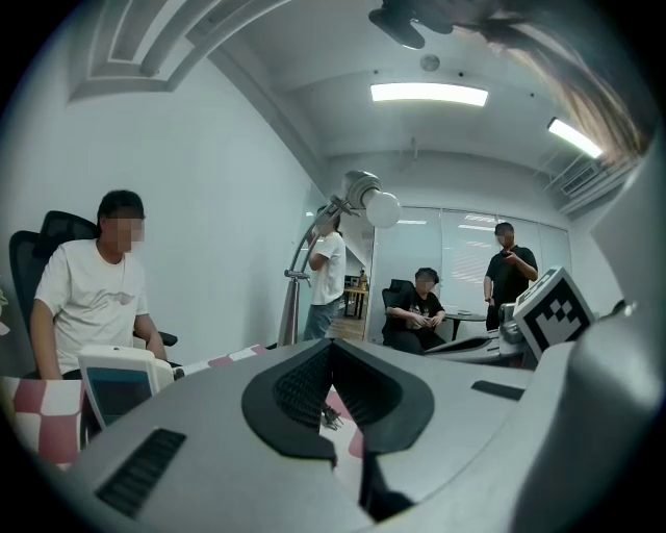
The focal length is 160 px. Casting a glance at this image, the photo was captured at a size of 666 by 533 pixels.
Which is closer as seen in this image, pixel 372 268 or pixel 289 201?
pixel 289 201

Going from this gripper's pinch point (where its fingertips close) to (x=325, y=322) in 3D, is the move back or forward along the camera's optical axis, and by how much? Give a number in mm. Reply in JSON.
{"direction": "forward", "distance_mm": 1009}

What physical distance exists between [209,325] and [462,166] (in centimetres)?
422.6

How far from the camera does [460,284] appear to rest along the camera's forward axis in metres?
2.071

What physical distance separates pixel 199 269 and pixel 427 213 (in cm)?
302.3

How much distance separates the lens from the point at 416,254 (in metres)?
2.352

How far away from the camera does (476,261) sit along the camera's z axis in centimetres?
201.7

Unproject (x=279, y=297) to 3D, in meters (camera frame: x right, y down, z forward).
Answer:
(-0.623, 0.394, 1.790)

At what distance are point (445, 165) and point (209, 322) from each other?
398.1 cm

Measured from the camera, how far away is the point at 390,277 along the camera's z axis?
2.455 meters

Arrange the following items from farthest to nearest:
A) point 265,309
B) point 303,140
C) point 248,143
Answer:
point 303,140, point 265,309, point 248,143

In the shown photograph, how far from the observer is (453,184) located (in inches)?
86.74

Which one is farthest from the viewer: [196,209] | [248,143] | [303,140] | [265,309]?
[303,140]

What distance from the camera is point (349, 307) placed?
4.437 m

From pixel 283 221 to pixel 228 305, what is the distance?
1078 millimetres

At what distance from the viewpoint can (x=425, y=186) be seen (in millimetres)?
2356

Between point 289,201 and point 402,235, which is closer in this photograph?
point 289,201

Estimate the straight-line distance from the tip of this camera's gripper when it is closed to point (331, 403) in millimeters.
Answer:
254

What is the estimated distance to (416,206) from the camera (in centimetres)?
238.1

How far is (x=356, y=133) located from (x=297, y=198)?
1644 mm

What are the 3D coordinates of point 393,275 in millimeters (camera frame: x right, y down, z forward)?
(1002, 183, 2442)

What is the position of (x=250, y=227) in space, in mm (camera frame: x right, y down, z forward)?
(-732, -329, 1300)

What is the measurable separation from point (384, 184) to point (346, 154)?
1.033 m

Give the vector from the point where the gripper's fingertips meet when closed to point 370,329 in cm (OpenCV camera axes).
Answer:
(64.1, 103.9, 235.6)

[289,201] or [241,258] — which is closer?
[241,258]

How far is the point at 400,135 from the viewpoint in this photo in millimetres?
2094

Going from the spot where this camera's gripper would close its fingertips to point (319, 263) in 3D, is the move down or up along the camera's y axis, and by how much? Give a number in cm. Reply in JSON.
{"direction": "up", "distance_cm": 5.5}
